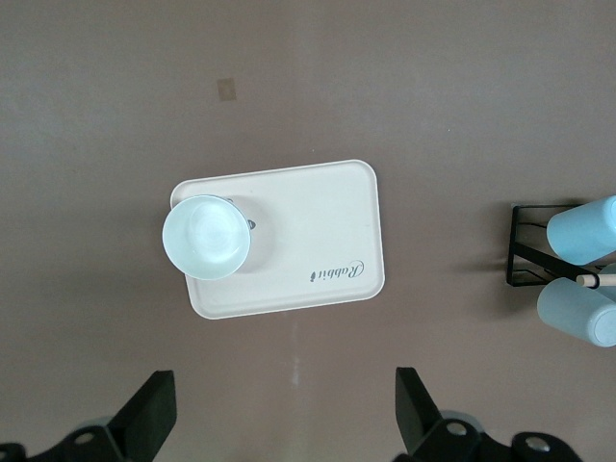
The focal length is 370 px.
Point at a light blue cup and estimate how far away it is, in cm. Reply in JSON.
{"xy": [582, 228], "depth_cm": 45.4}
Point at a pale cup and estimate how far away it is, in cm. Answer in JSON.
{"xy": [207, 237], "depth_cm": 55.3}
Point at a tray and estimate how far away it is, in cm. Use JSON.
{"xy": [327, 220], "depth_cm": 57.1}
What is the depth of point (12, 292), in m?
0.577
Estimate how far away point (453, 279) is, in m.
0.603
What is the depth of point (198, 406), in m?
0.634
